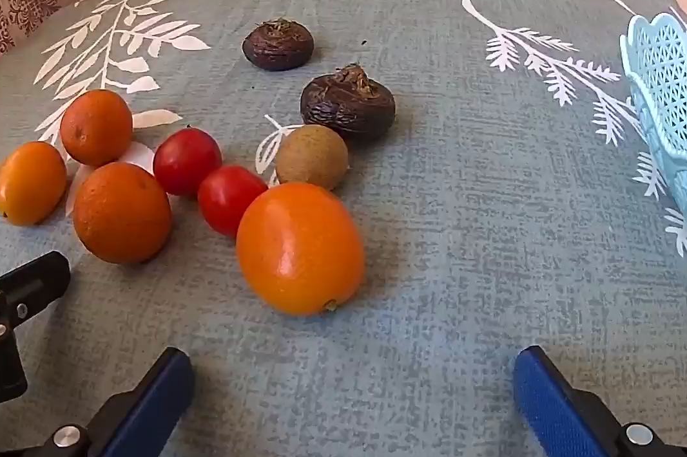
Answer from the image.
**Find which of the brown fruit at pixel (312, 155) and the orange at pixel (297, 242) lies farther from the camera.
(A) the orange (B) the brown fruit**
B

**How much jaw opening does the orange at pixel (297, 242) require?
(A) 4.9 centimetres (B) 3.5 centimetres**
B

